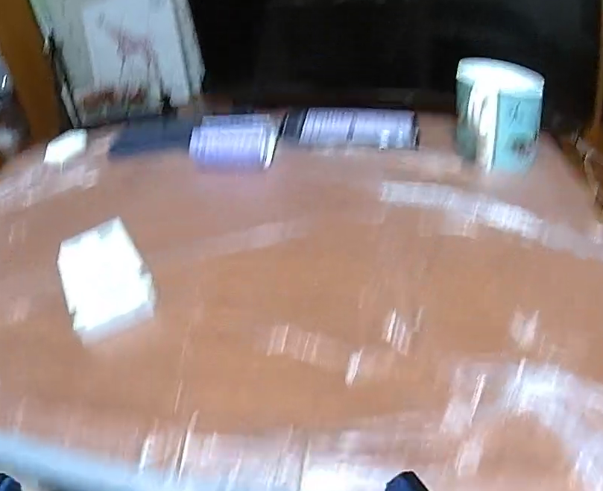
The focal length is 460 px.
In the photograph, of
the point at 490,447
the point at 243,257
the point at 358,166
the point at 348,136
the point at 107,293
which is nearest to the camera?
the point at 490,447

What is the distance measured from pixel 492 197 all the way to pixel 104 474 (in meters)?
0.347

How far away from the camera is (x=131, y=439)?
7.75 inches

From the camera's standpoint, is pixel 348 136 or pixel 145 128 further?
pixel 145 128

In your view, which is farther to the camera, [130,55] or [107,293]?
[130,55]

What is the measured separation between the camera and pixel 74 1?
1592 mm

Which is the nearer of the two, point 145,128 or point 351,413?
point 351,413

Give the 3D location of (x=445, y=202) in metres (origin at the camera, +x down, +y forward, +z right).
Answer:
(-0.038, 0.357, 0.116)

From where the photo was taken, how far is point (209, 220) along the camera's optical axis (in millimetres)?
356

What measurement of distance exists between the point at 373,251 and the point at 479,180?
15.4 centimetres

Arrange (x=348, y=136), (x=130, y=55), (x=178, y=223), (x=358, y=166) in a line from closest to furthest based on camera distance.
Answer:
(x=178, y=223) < (x=358, y=166) < (x=348, y=136) < (x=130, y=55)

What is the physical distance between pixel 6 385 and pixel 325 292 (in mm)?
206

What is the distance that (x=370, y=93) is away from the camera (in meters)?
1.368

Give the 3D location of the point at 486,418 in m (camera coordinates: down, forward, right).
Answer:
(0.076, 0.197, 0.092)

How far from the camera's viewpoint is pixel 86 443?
0.195 metres

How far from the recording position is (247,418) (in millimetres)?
206

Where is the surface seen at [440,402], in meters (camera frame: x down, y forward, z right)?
(0.071, 0.207, 0.070)

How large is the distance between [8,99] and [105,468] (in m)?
2.002

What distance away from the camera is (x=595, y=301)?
0.848ft

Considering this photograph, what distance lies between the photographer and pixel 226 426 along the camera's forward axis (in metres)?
0.202

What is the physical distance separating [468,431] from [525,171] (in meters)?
0.300

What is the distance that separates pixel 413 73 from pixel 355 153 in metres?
1.016

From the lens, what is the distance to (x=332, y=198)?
37.0 centimetres
